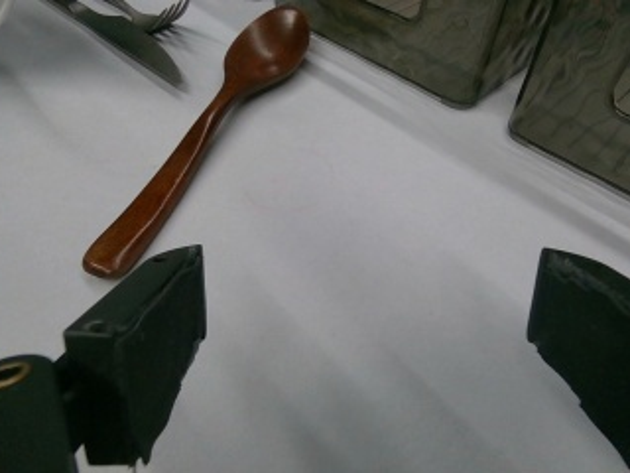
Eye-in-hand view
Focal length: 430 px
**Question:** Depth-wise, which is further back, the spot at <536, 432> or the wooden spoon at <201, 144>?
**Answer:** Looks like the wooden spoon at <201, 144>.

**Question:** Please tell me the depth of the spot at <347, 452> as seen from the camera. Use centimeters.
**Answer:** 11.2 centimeters, roughly.

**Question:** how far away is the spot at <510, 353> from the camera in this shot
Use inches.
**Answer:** About 5.0 inches from the camera.

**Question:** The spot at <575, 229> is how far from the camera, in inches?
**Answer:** Maybe 6.1 inches.

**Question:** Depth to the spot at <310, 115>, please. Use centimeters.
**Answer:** 20.6 centimeters from the camera.

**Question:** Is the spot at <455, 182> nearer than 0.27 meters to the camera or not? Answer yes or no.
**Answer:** yes

